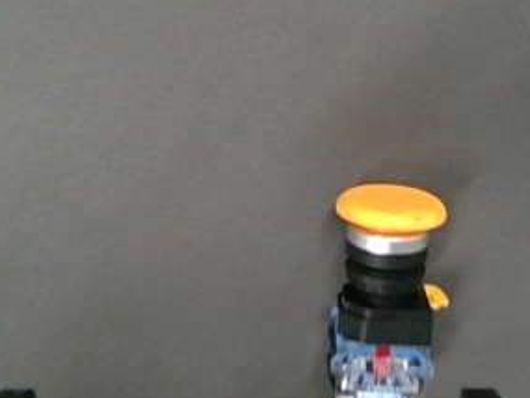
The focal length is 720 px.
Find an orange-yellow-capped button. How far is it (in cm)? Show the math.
Position in the image: (385, 209)
Opposite edges: (337, 210), (445, 210)
Size in the image = 445 − 337 = 108 px
True size ≈ 3.8 cm
Distance from the camera = focal length × true size / size in the image = 720 × 3.8 / 108 = 25.3 cm
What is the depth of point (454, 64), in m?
0.262
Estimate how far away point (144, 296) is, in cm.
27.9
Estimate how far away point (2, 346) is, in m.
0.283
